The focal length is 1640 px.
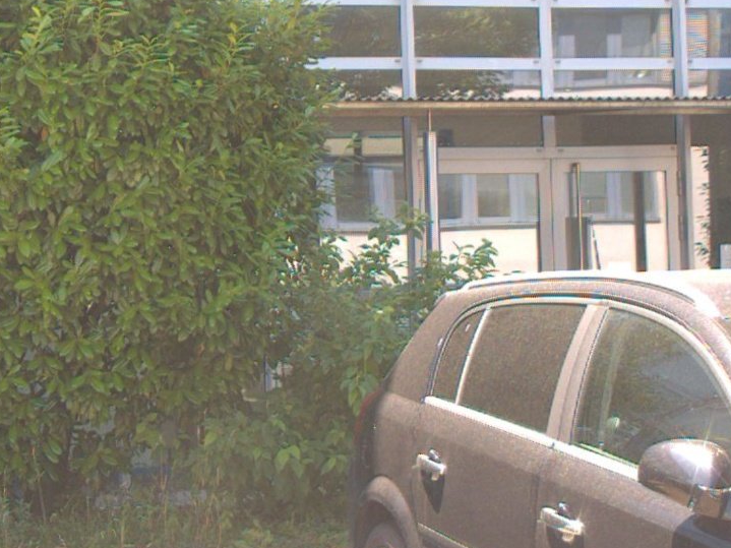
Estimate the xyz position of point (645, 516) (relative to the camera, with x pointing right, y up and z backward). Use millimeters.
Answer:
(681, -567, -4153)

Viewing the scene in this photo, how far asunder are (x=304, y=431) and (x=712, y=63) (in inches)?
248

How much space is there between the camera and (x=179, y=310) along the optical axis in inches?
330

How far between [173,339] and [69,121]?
131 cm

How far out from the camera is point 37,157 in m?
8.11

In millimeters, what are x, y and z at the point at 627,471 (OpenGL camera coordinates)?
(679, -490, -4406)

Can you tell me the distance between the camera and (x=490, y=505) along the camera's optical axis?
5064 mm

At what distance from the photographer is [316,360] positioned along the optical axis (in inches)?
366

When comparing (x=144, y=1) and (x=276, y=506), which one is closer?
(x=144, y=1)

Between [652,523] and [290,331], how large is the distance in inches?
220

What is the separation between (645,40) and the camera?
15680 mm

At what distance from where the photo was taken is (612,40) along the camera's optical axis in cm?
1548

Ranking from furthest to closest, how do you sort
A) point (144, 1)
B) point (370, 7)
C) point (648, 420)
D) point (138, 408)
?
1. point (370, 7)
2. point (138, 408)
3. point (144, 1)
4. point (648, 420)

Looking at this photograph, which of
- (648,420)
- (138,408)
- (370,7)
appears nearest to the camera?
(648,420)

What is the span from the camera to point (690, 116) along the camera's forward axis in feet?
45.9

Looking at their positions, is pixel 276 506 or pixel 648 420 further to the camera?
pixel 276 506

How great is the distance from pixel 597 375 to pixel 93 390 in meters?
4.27

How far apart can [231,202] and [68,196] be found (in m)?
0.92

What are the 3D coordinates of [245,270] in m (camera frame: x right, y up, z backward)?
(-0.63, 0.02, -8.61)

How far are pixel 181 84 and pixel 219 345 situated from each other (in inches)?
52.1

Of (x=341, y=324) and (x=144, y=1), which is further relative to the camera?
(x=341, y=324)

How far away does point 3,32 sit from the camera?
8089mm

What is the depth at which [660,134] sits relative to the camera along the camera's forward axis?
1707 centimetres
